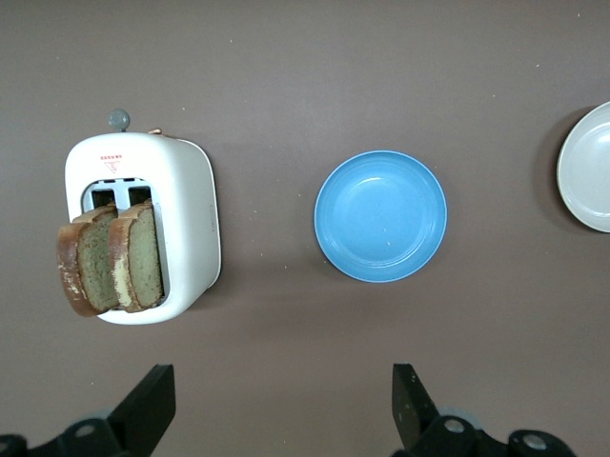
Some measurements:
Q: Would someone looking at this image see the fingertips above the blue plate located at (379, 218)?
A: No
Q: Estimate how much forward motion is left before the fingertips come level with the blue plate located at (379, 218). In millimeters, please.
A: About 407 mm
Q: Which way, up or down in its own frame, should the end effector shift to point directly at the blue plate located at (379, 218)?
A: Up
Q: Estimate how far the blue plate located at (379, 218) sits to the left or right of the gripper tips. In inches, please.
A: 4.7 in right
